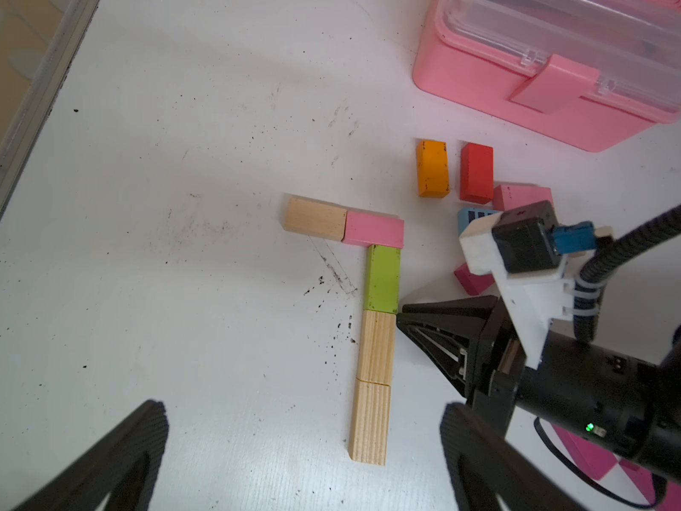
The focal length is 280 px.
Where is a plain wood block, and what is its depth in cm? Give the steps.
Location: (313, 219)
Edge pixels: (286, 212), (345, 226)
Size in pixels = √((345 − 286)² + (226 − 212)²) = 61 px
True size ≈ 5.9 cm
Depth = focal length × true size / size in pixels = 280 × 5.9 / 61 = 27.1 cm
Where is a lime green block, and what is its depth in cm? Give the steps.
Location: (381, 256)
Edge pixels: (380, 311), (384, 246)
Size in pixels = √((384 − 380)² + (311 − 246)²) = 65 px
True size ≈ 5.9 cm
Depth = focal length × true size / size in pixels = 280 × 5.9 / 65 = 25.4 cm
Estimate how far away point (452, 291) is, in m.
0.291
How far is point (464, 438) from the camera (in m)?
0.082
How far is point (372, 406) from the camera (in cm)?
24.8
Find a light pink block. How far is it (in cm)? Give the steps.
Location: (370, 229)
Edge pixels: (345, 226), (403, 236)
Size in pixels = √((403 − 345)² + (236 − 226)²) = 59 px
True size ≈ 5.9 cm
Depth = focal length × true size / size in pixels = 280 × 5.9 / 59 = 28.0 cm
